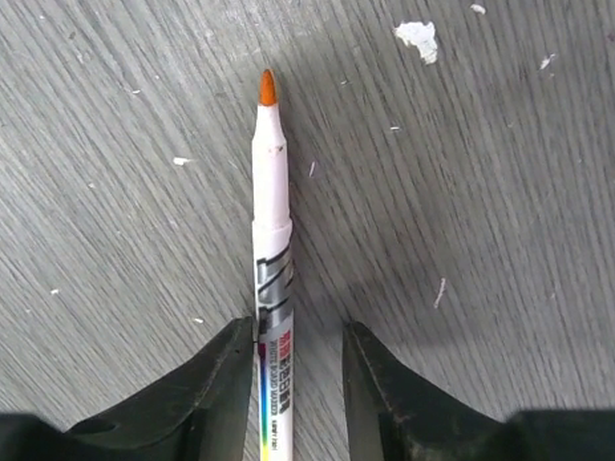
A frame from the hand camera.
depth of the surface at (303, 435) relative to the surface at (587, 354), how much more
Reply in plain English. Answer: With the surface at (587, 354) set to zero depth, the surface at (303, 435) sits at 27 millimeters.
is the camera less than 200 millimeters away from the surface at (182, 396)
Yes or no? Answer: yes
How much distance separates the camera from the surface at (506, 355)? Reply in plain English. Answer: Looking through the camera, the surface at (506, 355) is about 148 millimeters away.
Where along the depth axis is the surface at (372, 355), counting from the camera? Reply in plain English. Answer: Relative to the camera, the surface at (372, 355) sits at a depth of 110 millimeters.
